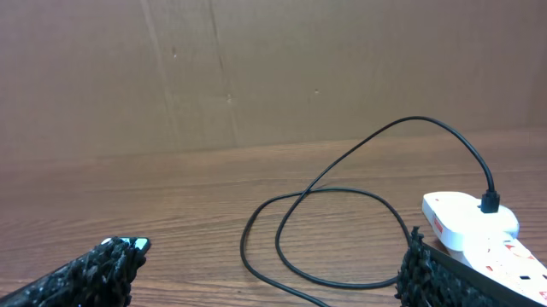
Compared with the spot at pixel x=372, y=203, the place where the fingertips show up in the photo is lower.
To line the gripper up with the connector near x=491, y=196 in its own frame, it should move 0.21 m right and 0.08 m down.
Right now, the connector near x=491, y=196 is 0.28 m from the gripper tips.
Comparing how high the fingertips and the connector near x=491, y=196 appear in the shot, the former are lower.
